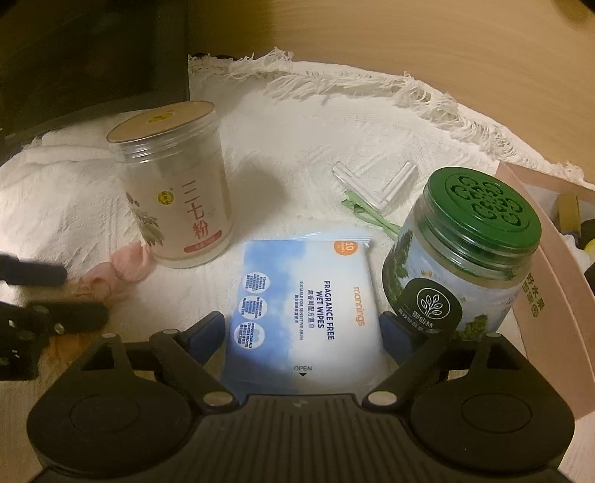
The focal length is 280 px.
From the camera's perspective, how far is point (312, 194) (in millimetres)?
262

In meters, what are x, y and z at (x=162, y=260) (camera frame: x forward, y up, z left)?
(0.202, -0.013, 0.103)

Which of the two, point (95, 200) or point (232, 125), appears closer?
point (95, 200)

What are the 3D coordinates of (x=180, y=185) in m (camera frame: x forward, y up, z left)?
(0.173, 0.037, 0.075)

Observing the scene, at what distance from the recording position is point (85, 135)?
0.327 meters

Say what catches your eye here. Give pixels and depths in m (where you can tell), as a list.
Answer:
- pink box (552, 268)
- tan lid (161, 122): 0.162 m
- plush (125, 266): 0.194 m
- green-lidded jar (466, 253): 0.112 m
- cloth (297, 130): 0.290 m

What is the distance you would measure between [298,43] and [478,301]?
35.3 cm

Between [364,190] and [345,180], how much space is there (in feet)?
0.069

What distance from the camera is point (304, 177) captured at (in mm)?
271

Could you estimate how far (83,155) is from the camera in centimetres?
26.4

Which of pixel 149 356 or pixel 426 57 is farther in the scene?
pixel 426 57

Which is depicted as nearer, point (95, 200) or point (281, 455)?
point (281, 455)

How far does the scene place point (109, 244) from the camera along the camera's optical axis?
21.5 cm

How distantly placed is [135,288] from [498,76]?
16.97 inches

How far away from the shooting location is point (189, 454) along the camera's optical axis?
0.126 ft

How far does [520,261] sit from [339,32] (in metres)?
0.325

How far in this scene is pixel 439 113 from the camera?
268mm

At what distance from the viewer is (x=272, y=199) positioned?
10.42 inches
